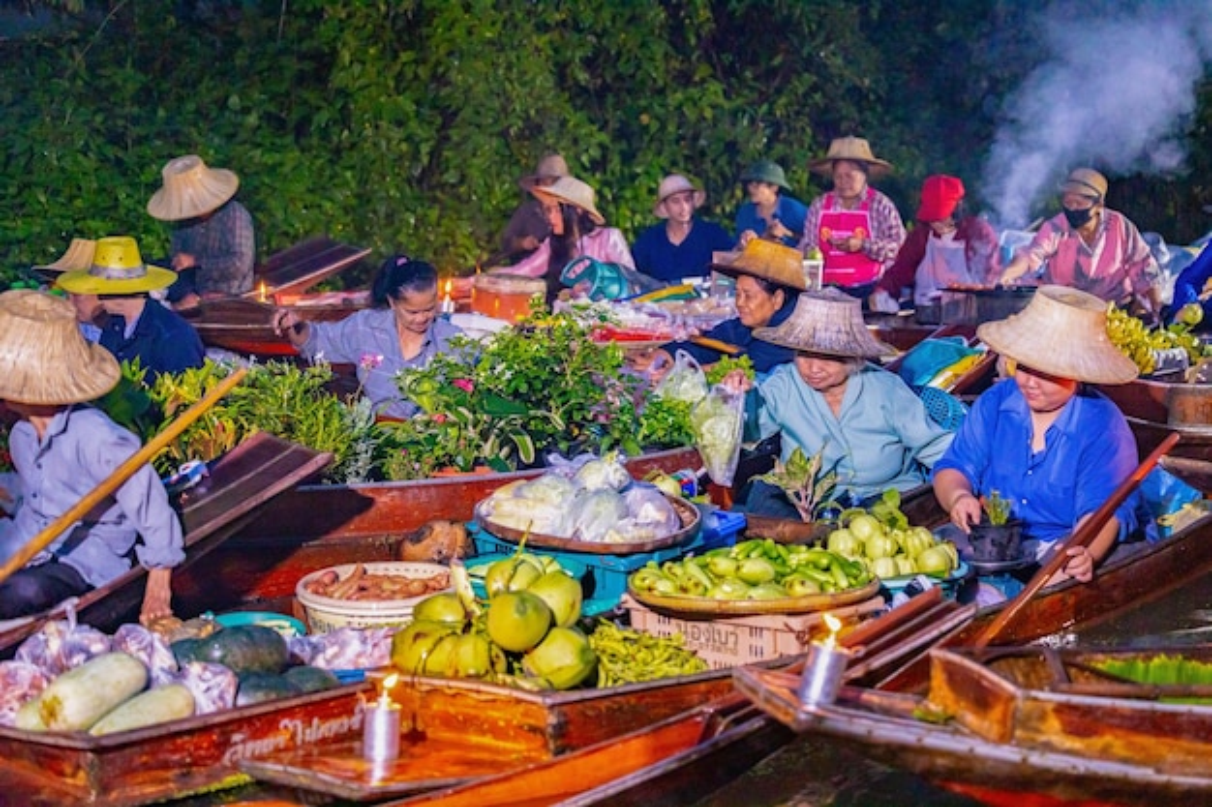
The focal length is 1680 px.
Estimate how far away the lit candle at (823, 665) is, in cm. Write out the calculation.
Edges: (840, 619), (812, 707)
Actual span ≈ 24.1 cm
Span in the image = √((840 − 812)² + (707 − 619)²) = 92 px
Distance from the camera = focal length × actual span / span in the image = 1680 × 24.1 / 92 = 440.1 cm
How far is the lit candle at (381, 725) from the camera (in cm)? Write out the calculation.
Edges: (385, 676), (384, 766)
Actual span ≈ 24.8 cm
Span in the image = √((385 − 384)² + (766 − 676)²) = 90 px
Distance from the camera = focal length × actual span / span in the image = 1680 × 24.8 / 90 = 462.9 cm
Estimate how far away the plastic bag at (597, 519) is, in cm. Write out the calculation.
Edges: (571, 517), (624, 517)
Actual span ≈ 19.1 cm
Span in the image = 624 − 571 = 53 px
Distance from the camera = focal length × actual span / span in the image = 1680 × 19.1 / 53 = 605.4 cm
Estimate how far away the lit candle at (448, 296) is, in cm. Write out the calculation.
Edges: (449, 277), (447, 314)
Actual span ≈ 21.1 cm
Span in the image = √((449 − 447)² + (314 − 277)²) = 37 px
Distance from the camera = focal length × actual span / span in the image = 1680 × 21.1 / 37 = 958.1 cm
